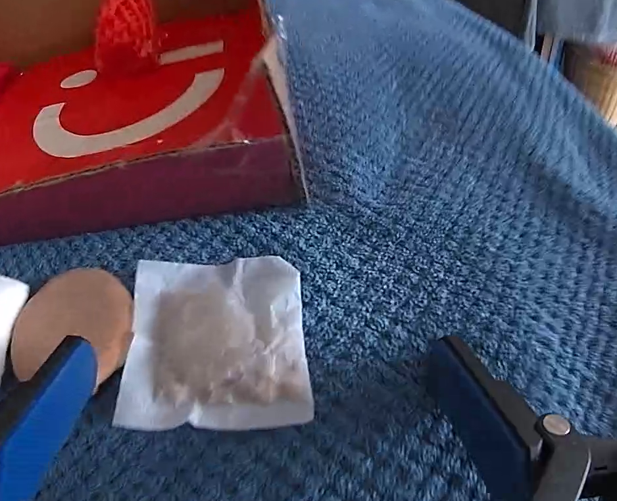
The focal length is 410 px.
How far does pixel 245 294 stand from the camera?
0.428 feet

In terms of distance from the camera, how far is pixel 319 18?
296 millimetres

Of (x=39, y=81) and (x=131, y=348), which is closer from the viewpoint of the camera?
(x=131, y=348)

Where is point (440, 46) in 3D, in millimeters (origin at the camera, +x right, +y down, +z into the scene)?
(99, -144, 253)

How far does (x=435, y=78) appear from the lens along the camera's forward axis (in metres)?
0.224

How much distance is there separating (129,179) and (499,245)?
136 millimetres

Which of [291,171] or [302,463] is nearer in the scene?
[302,463]

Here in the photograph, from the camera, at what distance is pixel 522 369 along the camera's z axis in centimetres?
11.0

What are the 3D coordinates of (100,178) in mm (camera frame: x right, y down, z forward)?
(-70, -24, 121)

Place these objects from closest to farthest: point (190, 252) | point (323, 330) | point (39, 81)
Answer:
point (323, 330) → point (190, 252) → point (39, 81)

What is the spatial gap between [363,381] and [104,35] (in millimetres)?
271

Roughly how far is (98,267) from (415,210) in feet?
0.424

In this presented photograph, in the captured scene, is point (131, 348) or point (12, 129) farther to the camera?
point (12, 129)

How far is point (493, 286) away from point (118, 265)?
141 millimetres

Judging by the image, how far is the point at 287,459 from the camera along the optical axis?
0.101 m

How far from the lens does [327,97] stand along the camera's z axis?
0.211m

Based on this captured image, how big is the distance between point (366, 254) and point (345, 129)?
0.077 metres

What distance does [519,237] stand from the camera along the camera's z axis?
5.62 inches

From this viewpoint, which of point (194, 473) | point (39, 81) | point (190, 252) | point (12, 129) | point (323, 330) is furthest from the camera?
point (39, 81)

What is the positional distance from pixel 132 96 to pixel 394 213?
7.25 inches

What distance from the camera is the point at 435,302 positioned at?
0.129 metres

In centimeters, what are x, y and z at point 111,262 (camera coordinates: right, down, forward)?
(-7.9, 0.6, 14.9)

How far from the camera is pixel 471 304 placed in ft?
0.416
